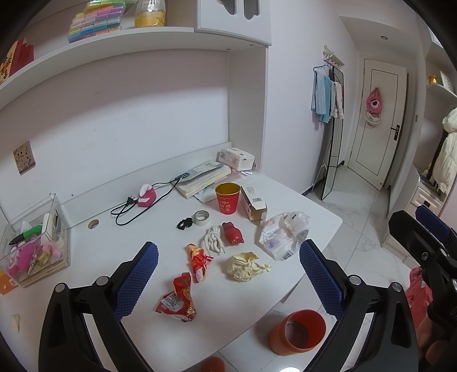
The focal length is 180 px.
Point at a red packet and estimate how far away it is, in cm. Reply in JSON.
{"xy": [176, 304], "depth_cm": 28.5}
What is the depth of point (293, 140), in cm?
119.8
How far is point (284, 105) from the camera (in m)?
0.963
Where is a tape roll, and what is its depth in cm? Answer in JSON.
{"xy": [202, 216], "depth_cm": 52.3}
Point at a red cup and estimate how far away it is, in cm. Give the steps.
Location: (227, 193)
Endpoints: (228, 182), (228, 214)
Size in the image = 214 - 182 = 32 px
Real size ≈ 9.6 cm
Distance from the camera = focal length · real size / size in the image = 180 · 9.6 / 32 = 54.0 cm
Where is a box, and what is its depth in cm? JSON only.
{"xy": [253, 203], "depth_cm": 48.5}
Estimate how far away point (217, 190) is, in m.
0.523
